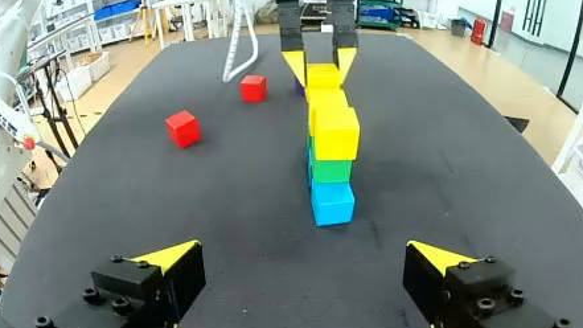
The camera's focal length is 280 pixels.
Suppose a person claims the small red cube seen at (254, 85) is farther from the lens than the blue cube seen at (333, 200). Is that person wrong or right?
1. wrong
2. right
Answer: 2
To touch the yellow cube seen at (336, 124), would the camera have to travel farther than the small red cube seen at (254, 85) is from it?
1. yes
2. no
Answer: 2
